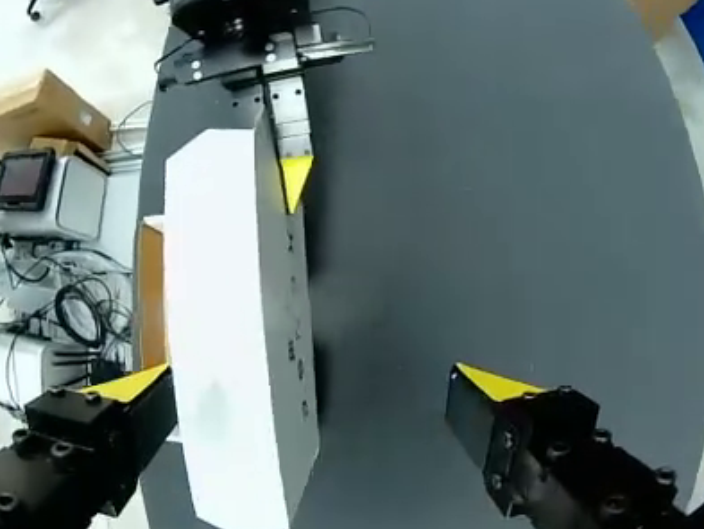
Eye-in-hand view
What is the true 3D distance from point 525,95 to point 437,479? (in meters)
around 0.395 m

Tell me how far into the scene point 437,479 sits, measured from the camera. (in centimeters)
around 30.1 cm

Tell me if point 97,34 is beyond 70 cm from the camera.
yes

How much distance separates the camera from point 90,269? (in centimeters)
around 97.0 cm

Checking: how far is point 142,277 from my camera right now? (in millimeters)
around 299 mm

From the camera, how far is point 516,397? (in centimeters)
around 8.5 cm

